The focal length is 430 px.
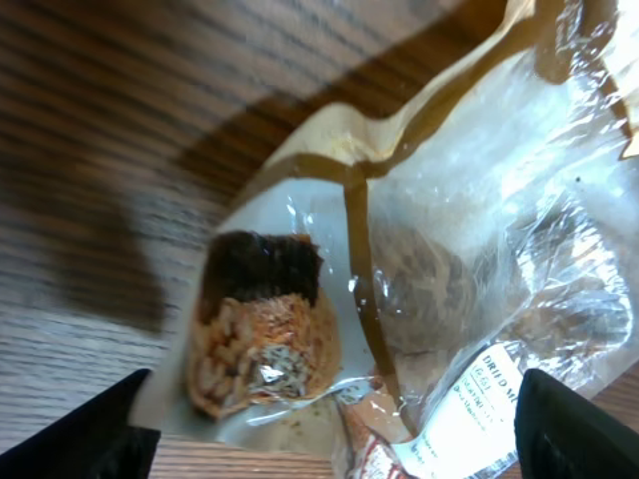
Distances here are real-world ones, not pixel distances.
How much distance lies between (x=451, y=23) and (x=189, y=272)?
0.267 feet

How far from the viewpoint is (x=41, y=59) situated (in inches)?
2.96

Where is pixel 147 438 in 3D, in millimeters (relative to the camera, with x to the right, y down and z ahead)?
(-35, 40, 88)

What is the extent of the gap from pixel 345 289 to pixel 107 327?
5.7cm

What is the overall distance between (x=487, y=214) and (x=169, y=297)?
0.080m

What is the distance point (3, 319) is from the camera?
0.094 m

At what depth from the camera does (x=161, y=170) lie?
3.53 inches

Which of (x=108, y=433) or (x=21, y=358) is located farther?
(x=21, y=358)

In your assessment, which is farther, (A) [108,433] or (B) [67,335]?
(B) [67,335]

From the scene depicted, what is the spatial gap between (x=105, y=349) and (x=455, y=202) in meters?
0.091

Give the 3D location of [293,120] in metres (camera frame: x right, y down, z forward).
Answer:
(-0.006, -0.026, 0.093)

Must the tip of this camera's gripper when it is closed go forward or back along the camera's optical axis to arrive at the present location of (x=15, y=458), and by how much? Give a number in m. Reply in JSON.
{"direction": "back", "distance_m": 0.036}

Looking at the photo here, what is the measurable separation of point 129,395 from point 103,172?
4.3 cm

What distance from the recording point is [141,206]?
0.301ft

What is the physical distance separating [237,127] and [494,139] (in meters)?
0.060

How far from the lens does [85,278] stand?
0.095m

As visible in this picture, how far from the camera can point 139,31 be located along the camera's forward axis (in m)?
0.078

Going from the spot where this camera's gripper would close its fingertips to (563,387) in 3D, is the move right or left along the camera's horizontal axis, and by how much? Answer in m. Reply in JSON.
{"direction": "right", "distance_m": 0.044}

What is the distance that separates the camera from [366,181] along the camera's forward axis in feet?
0.310

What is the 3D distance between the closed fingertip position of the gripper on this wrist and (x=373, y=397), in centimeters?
1.4

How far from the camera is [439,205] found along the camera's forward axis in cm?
10.1

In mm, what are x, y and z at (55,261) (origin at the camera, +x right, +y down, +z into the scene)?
(-55, 5, 92)

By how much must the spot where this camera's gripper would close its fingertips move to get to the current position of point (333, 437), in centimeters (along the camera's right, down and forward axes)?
(0.2, 1.5, 1.1)

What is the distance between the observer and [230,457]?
0.134 meters

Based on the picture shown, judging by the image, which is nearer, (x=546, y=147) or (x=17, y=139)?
(x=17, y=139)
